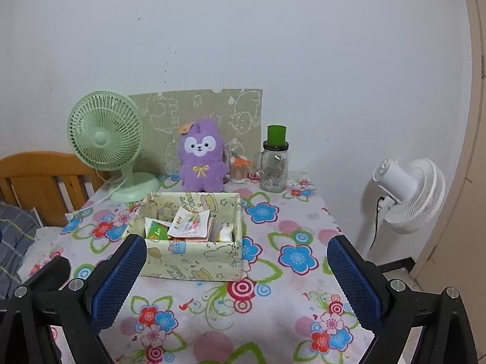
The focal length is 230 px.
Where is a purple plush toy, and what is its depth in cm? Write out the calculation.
Position in the image: (200, 149)
Endpoints: (179, 157), (222, 154)
Span in the image = √((222 - 179)² + (157 - 154)²) = 43 px
Real span ≈ 12.9 cm
Depth = focal length × real span / span in the image = 230 × 12.9 / 43 = 69.0 cm
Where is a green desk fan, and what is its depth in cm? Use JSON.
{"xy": [104, 124], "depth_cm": 47.1}
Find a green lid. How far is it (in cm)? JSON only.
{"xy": [275, 131], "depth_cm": 59.7}
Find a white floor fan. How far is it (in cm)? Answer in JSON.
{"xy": [416, 189], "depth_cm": 59.1}
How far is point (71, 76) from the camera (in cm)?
60.1
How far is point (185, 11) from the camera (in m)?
0.550
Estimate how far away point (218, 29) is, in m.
0.583
